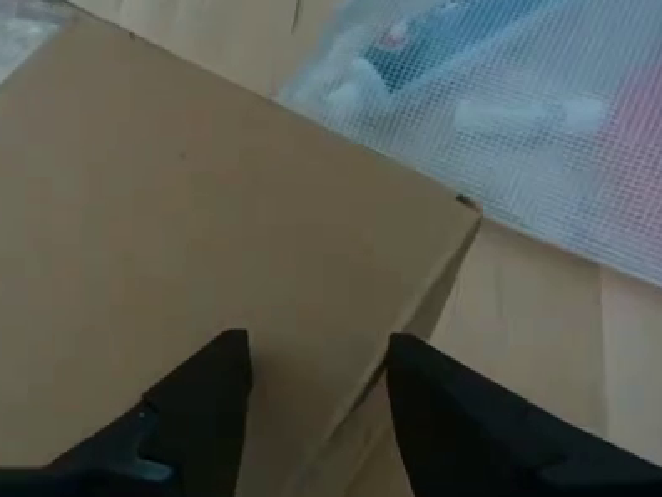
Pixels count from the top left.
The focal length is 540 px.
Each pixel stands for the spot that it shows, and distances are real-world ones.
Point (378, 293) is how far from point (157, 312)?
4.8 cm
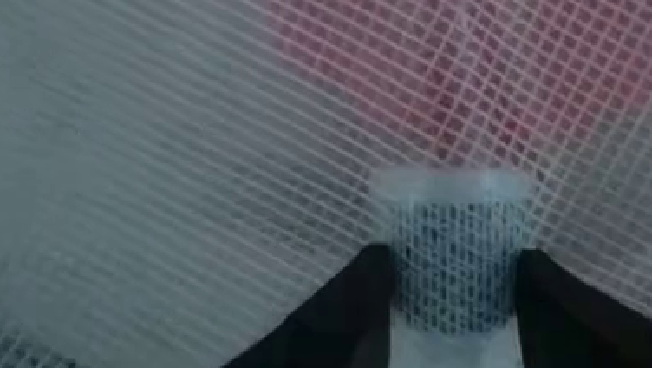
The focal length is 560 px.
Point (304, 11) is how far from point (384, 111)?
2.8 cm
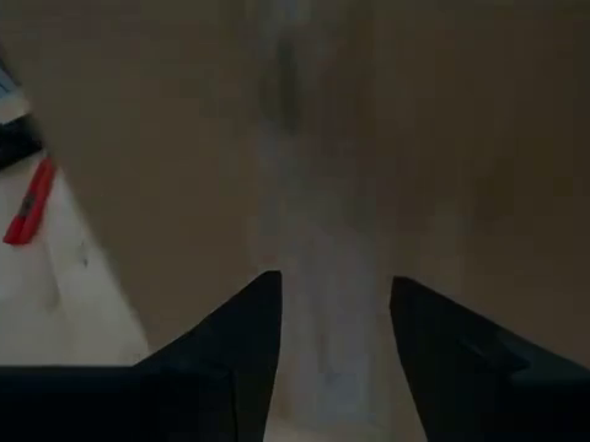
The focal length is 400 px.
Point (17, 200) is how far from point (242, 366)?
64.6 cm
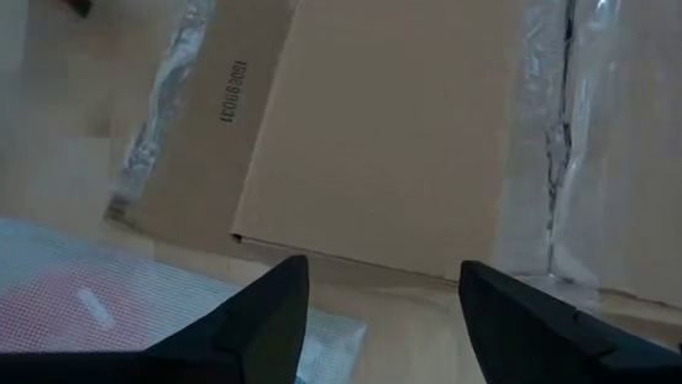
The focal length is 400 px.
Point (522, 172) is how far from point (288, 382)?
17.0 cm
